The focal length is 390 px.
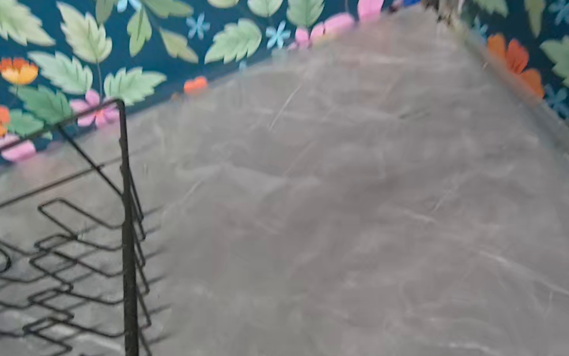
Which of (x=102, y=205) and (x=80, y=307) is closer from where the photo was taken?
(x=80, y=307)

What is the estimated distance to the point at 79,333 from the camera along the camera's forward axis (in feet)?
1.148

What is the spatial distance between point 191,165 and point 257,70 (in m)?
0.149

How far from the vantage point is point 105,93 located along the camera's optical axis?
48.9cm

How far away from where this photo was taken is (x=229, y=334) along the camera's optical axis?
1.053 ft

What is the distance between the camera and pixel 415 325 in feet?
0.966

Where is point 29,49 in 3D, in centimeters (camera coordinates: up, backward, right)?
(13.7, -42.6, -28.9)

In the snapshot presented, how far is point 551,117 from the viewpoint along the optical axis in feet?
1.329

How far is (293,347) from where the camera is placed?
0.305m

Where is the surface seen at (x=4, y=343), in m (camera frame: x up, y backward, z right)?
(-0.145, -0.362, -0.263)

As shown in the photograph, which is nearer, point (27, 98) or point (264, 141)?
point (264, 141)

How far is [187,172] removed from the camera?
0.421 m

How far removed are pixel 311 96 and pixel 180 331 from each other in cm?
26.2

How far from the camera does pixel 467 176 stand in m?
0.345

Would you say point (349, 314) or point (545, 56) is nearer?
point (349, 314)

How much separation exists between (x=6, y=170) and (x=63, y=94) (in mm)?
132

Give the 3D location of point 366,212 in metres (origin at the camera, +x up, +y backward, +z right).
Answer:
(-0.028, -0.349, 0.073)

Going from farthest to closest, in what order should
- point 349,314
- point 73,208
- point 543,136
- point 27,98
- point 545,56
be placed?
point 27,98 > point 73,208 > point 545,56 > point 543,136 > point 349,314

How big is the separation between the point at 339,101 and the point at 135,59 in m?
0.255

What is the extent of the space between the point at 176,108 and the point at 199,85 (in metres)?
0.055

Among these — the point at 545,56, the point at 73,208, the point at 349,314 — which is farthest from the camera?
the point at 73,208

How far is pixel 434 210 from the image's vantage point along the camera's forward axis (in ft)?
1.104
